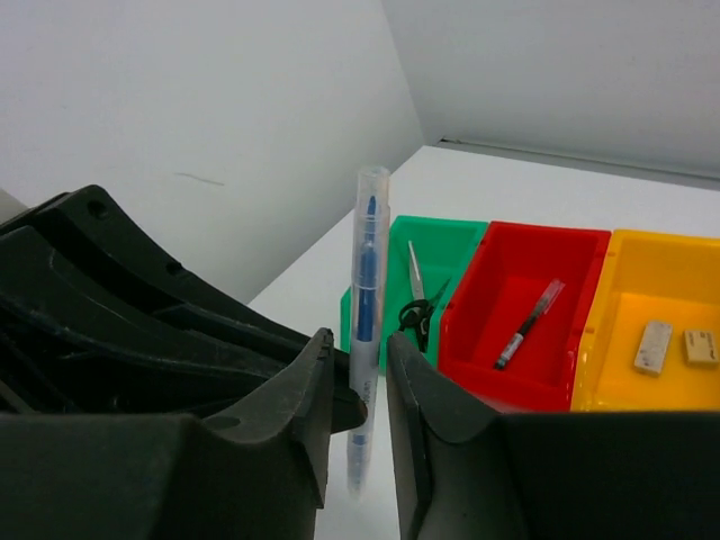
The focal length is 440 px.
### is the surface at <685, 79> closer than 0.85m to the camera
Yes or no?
Yes

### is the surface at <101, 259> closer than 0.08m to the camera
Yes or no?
No

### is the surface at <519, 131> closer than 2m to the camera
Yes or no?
Yes

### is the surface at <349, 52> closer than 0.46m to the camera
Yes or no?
No

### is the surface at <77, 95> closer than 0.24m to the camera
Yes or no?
No

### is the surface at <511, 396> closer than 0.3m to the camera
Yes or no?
No

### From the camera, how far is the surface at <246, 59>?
~0.629m

